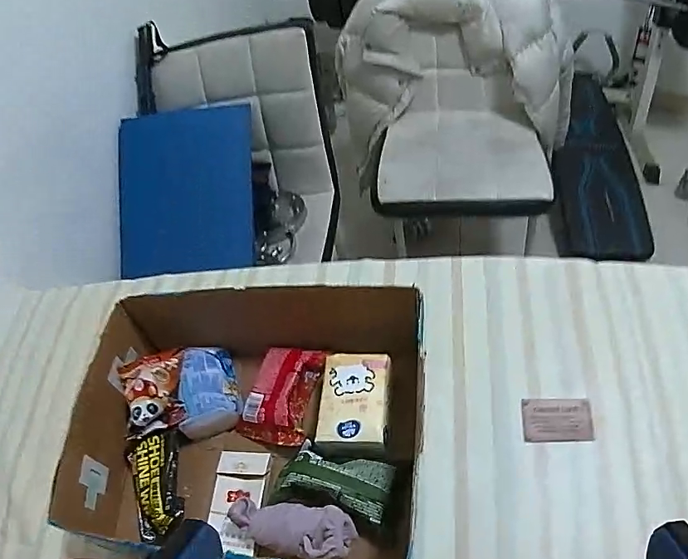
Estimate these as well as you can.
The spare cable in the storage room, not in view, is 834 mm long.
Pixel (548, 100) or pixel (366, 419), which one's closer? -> Pixel (366, 419)
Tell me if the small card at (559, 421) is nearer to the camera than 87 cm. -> Yes
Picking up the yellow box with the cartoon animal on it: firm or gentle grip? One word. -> Gentle
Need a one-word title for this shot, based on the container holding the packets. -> Box
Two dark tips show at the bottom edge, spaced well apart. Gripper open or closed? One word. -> Open
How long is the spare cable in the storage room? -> The spare cable is 834 mm long.
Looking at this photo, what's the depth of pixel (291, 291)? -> About 50.0 cm
